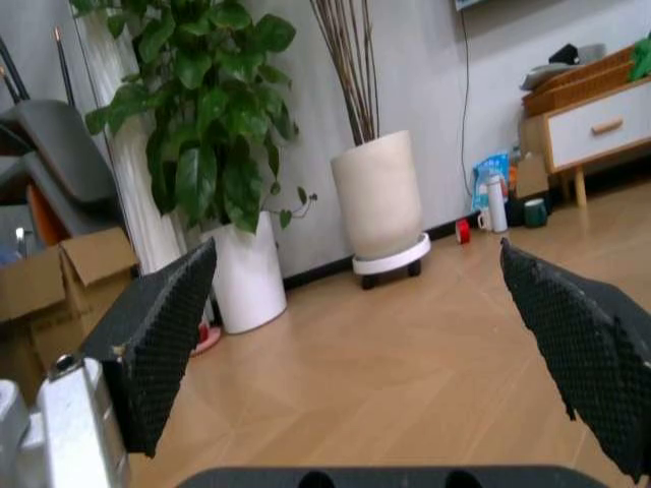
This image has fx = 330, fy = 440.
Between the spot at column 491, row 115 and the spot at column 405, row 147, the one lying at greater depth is the spot at column 491, row 115.
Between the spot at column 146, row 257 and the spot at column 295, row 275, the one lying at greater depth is the spot at column 295, row 275.
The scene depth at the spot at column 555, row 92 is 5.1 feet.
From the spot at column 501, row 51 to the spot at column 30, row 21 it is 9.5 feet.
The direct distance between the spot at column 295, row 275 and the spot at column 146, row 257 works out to 2.8 feet.
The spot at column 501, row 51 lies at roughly 6.0 feet from the camera.
